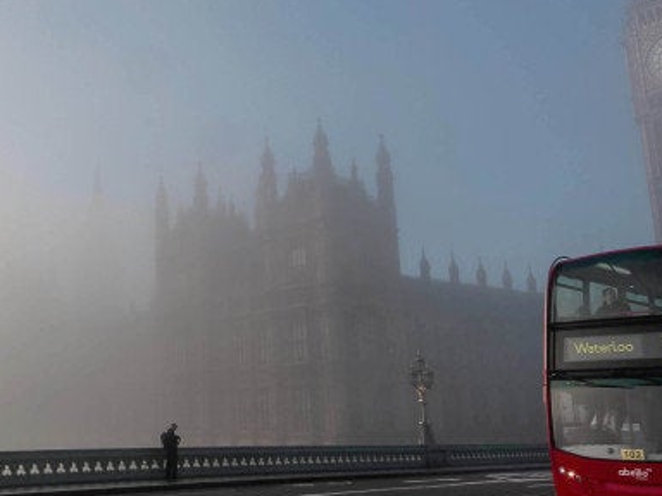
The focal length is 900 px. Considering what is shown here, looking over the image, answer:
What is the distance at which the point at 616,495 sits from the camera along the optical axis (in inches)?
547

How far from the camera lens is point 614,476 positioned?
13911mm

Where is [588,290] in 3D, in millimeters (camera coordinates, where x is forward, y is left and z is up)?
(14805, -3764, -575)

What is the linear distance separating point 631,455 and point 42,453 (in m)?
16.2

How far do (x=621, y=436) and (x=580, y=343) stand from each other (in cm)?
139

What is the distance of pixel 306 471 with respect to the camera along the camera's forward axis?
32.5m

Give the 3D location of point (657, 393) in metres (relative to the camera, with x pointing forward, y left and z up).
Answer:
(13.81, -4.35, -1.94)

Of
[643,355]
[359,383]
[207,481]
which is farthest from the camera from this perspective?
[359,383]

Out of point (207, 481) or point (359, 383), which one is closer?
point (207, 481)

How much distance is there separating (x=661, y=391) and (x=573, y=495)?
1959 millimetres

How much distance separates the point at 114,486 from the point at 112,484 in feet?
2.47

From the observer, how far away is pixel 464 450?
137ft

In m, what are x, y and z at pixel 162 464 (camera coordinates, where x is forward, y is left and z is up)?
(28.55, 5.37, -6.76)

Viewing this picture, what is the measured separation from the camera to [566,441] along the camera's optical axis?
1454cm

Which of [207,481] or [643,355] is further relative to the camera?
[207,481]

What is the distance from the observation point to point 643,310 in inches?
560

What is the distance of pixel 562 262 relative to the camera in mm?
15207

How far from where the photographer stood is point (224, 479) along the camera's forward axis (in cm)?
2887

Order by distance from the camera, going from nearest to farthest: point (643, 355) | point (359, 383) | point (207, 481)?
1. point (643, 355)
2. point (207, 481)
3. point (359, 383)

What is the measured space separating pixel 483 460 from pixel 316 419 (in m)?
40.5

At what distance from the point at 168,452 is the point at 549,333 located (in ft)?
50.8

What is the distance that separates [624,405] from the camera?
1402cm
